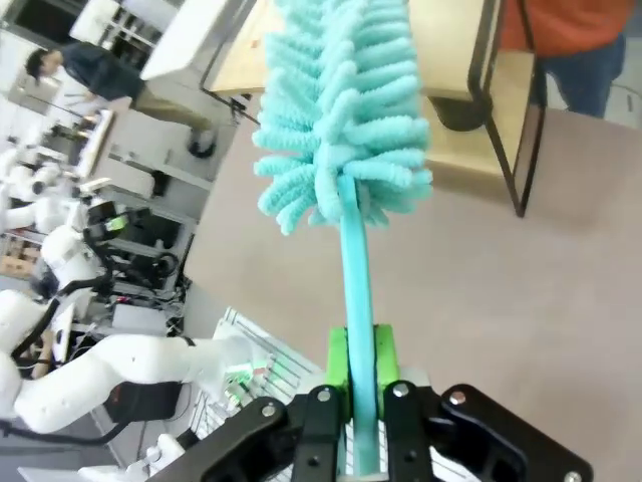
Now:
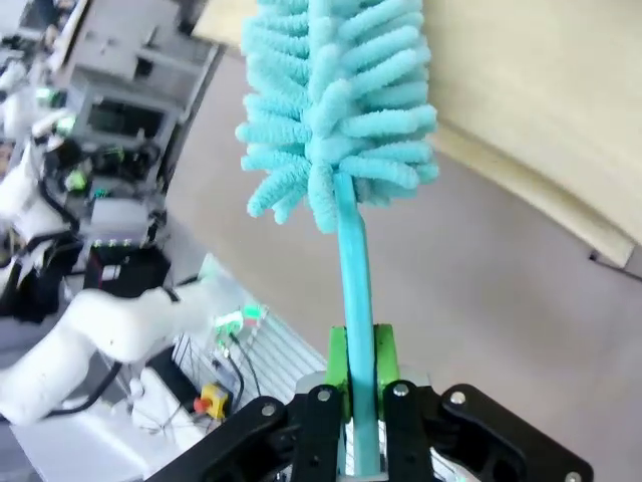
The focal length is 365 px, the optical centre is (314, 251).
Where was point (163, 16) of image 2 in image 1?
[175, 139]
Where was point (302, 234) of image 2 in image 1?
[296, 269]
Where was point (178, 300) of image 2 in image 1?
[194, 345]
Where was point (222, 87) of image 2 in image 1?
[230, 173]
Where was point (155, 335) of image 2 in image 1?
[173, 366]
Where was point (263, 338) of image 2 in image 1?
[270, 386]
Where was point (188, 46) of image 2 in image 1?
[199, 167]
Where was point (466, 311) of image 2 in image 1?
[431, 295]
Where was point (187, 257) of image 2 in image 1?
hidden
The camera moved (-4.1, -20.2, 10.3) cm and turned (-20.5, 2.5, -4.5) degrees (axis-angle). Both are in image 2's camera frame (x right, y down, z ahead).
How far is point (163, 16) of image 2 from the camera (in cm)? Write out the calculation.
Match in image 1: (175, 139)
Lens distortion: too large to triangulate
Estimated depth: about 216.7 cm
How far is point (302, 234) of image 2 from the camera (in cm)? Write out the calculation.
Match in image 1: (296, 269)
Lens distortion: small
Without the rotation = (296, 269) rotated by (20.5, -2.5, 4.5) degrees = (282, 132)
Disparity in y = 132 - 234 = -102 px
Pixels from centre = 132 - 251 = -119 px
Depth = (focal length * move down - pixels from centre * move ahead) / disparity = (365 * (-20.2) - (-119) * 10.3) / (-102) = (-7373 - (-1225.7)) / (-102) = -6147.3 / (-102) = 60.3 cm
